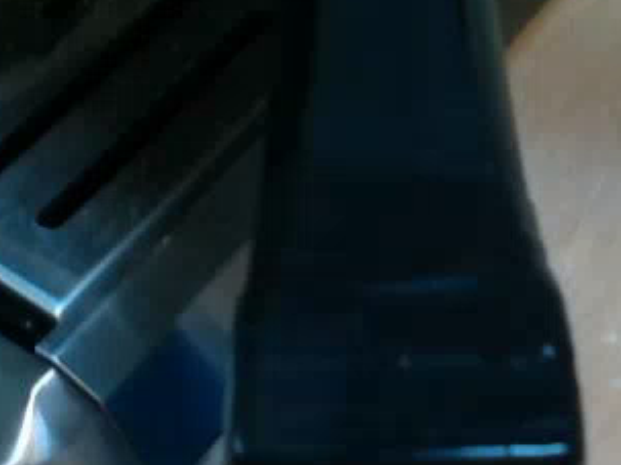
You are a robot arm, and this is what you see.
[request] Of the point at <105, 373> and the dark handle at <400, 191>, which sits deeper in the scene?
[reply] point at <105, 373>
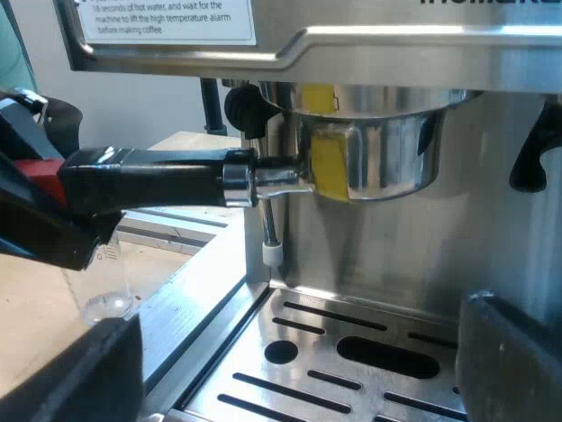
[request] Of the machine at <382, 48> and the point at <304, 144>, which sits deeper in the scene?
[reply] point at <304, 144>
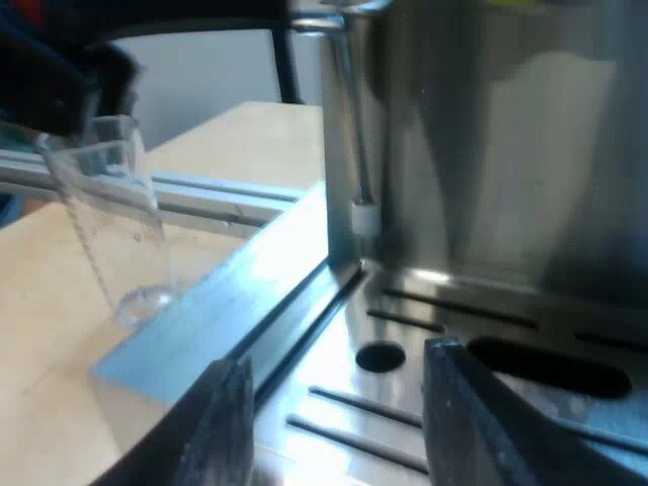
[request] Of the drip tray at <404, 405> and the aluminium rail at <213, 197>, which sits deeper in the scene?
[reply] aluminium rail
